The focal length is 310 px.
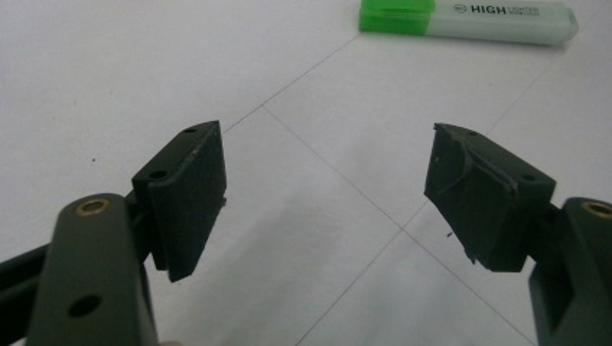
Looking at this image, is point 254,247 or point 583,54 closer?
point 254,247

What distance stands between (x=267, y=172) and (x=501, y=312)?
0.11m

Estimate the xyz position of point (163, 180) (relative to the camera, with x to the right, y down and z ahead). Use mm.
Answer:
(-34, 2, 74)

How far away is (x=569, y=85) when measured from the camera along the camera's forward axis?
0.555 feet

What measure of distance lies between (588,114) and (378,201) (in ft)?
0.40

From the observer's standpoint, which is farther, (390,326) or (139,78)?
(139,78)

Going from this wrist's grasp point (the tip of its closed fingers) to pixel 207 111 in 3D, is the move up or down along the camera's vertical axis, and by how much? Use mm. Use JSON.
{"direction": "up", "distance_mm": 27}

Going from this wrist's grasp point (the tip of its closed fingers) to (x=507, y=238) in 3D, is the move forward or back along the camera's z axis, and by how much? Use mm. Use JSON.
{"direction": "back", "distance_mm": 33}

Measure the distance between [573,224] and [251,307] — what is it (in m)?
0.10

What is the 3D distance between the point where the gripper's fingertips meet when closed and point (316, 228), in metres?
0.04

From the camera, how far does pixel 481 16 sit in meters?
0.17

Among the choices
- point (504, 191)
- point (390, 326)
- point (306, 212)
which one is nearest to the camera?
point (504, 191)

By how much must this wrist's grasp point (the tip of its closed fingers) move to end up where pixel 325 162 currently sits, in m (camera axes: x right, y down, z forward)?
(0.004, -0.001, 0.041)

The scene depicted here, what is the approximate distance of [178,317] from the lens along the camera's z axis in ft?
0.39

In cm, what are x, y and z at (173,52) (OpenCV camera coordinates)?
(-7.6, -7.0, 18.0)

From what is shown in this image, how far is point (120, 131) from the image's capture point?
155mm

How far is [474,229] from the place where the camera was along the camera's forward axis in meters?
0.08

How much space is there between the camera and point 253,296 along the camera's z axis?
0.399ft

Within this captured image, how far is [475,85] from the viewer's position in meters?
0.17

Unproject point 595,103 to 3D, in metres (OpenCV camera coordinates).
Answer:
(0.152, -0.037, 0.164)

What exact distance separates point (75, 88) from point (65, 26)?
0.05 metres

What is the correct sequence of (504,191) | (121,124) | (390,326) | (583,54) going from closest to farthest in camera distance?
(504,191)
(390,326)
(121,124)
(583,54)

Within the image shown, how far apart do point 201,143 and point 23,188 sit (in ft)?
0.36

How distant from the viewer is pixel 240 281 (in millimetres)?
124

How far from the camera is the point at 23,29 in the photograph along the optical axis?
7.39 inches

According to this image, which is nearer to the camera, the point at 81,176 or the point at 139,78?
the point at 81,176

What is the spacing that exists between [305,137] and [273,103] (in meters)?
0.03
